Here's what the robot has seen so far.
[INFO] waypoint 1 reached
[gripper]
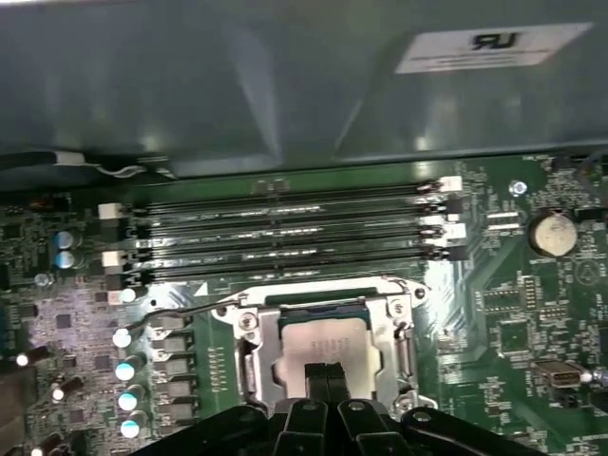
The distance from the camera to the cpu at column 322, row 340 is 7 inches.
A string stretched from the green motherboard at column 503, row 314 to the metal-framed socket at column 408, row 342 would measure 2 inches.
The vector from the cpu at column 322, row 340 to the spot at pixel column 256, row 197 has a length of 3 inches.
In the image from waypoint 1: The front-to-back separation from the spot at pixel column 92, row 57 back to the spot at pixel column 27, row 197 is 4 inches.
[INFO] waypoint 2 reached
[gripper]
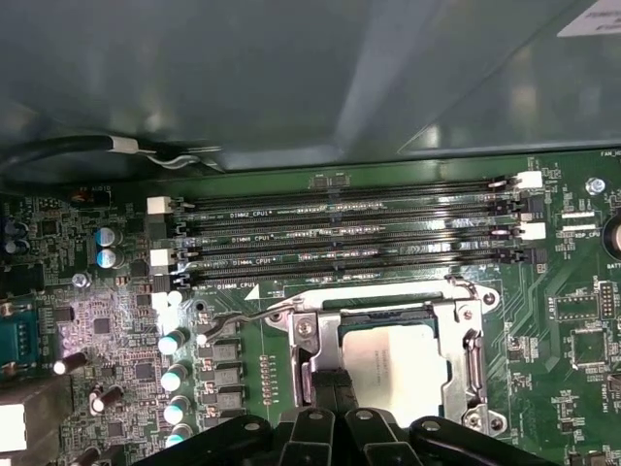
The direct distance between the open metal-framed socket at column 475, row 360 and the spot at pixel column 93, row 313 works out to 6 inches.
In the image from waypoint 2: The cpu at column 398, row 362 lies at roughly 6 inches from the camera.
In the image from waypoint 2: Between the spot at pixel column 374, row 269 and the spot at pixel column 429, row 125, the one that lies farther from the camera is the spot at pixel column 374, row 269.
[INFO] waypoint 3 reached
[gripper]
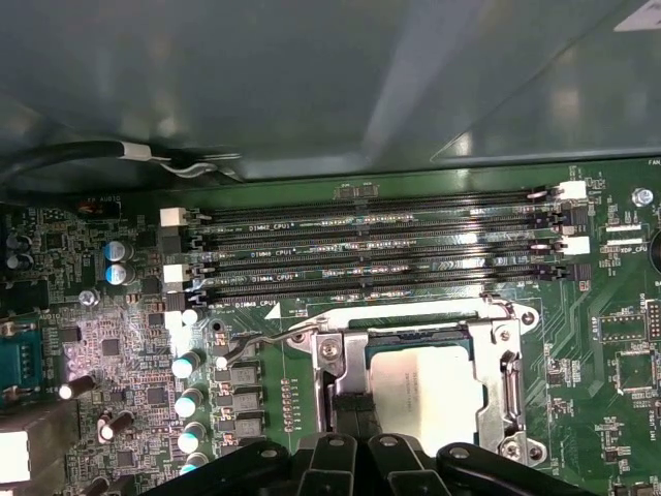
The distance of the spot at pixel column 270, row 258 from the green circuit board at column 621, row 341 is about 6 inches.
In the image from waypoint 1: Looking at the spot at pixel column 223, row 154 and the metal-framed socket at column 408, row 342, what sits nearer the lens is the spot at pixel column 223, row 154.
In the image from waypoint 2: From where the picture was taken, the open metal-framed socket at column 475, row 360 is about 6 inches away.
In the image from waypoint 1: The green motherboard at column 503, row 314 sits 7 inches from the camera.
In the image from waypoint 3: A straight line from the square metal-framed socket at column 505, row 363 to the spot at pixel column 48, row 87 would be 7 inches long.
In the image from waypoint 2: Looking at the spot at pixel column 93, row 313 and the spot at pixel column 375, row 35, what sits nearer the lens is the spot at pixel column 375, row 35.
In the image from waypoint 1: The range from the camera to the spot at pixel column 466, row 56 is 3 inches.
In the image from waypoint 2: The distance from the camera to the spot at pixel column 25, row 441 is 5 inches.
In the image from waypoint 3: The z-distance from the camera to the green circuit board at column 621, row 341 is 7 inches.
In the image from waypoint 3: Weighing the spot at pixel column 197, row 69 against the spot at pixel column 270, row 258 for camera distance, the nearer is the spot at pixel column 197, row 69.
